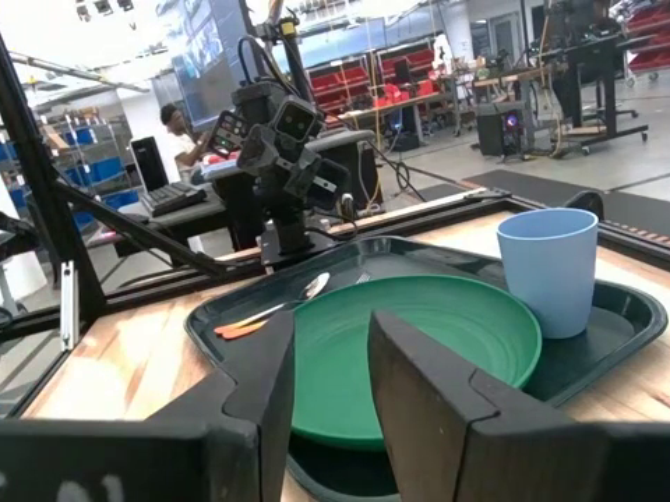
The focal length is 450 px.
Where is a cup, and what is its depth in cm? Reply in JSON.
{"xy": [545, 255], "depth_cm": 37.8}
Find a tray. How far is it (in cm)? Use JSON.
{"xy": [344, 474], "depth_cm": 30.7}
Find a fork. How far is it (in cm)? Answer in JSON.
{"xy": [229, 336], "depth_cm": 59.0}
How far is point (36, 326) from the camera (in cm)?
85.4
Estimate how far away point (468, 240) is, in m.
0.735
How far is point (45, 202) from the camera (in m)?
0.706
